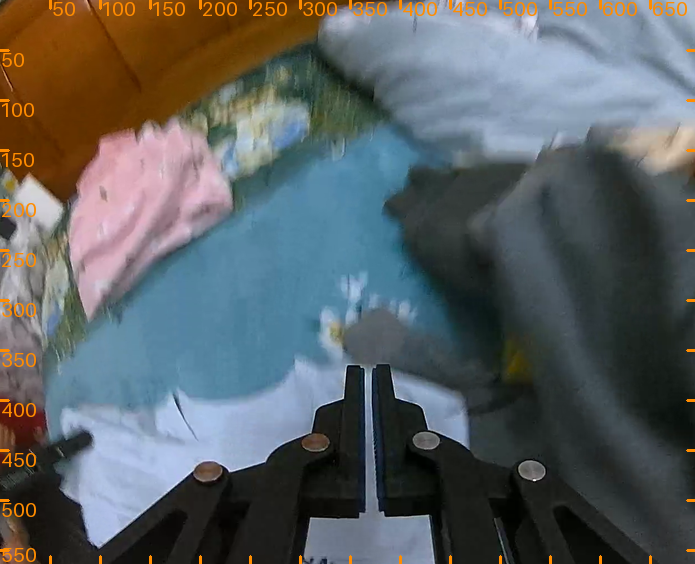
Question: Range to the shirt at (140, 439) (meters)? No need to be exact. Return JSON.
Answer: {"estimate_m": 0.29}

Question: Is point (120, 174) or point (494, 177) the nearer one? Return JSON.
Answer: {"estimate": "point (494, 177)"}

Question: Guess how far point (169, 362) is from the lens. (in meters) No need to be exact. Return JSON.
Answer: {"estimate_m": 0.34}

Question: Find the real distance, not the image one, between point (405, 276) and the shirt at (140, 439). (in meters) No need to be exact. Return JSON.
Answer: {"estimate_m": 0.33}

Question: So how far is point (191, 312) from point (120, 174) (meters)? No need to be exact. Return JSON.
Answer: {"estimate_m": 0.25}

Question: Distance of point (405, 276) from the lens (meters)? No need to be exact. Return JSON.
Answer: {"estimate_m": 0.33}

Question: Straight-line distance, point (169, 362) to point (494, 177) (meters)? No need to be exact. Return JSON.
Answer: {"estimate_m": 0.39}

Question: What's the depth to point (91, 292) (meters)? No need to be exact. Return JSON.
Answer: {"estimate_m": 0.38}

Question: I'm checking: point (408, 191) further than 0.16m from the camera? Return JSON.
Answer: {"estimate": true}

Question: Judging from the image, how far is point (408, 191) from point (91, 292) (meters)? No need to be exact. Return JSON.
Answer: {"estimate_m": 0.44}

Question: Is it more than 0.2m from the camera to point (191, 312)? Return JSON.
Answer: {"estimate": true}

